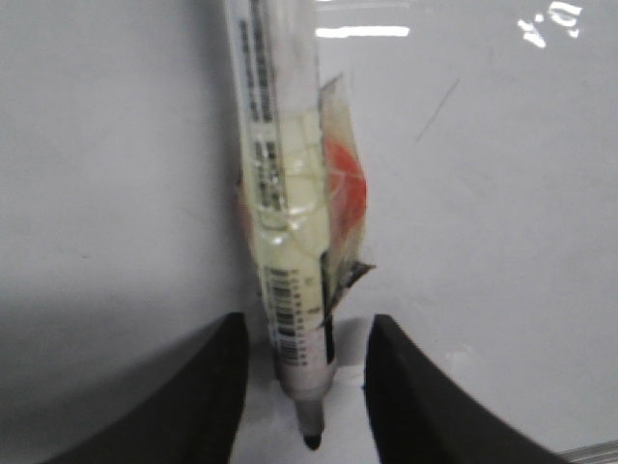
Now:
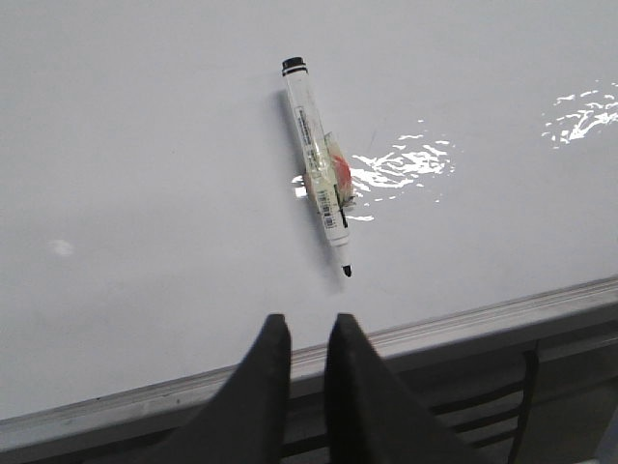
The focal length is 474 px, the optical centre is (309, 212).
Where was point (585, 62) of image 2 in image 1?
out of view
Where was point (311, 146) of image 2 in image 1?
[271, 130]
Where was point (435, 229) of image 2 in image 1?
[515, 330]
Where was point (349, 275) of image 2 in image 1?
[314, 447]
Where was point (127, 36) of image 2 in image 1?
out of view
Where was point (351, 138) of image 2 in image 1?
[388, 97]
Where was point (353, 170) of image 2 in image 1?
[373, 183]
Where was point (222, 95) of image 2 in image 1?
out of view
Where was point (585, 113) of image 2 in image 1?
out of view
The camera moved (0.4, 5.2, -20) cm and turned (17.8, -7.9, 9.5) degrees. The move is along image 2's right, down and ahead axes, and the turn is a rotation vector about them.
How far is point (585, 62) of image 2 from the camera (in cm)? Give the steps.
Same point in image 1: out of view, so can't triangulate
Depth by eye ≈ 32.2 cm
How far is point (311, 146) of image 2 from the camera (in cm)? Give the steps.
Same point in image 1: (271, 130)
Lens distortion: small
With the camera's turn undone = (271, 130) rotated by (-17.8, 7.9, -9.5) degrees = (336, 280)
Shift in y = 280 - 146 = 134 px
Pixels from centre = 280 - 212 = 68 px
Depth = (focal length * move down - pixels from centre * move ahead) / shift = (474 * 5.2 - 68 * (-20)) / 134 = (2464.8 - (-1360)) / 134 = 3824.8 / 134 = 28.5 cm
